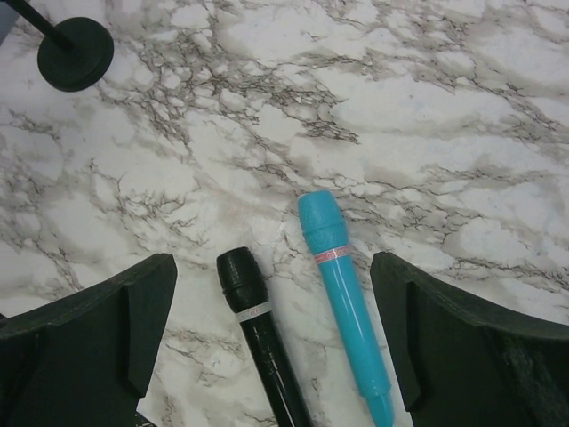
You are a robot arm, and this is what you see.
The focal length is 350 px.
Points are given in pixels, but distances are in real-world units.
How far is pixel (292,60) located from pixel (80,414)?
~429 millimetres
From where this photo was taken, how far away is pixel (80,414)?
~81 millimetres
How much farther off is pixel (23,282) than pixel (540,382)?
~376 millimetres
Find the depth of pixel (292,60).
~433 millimetres
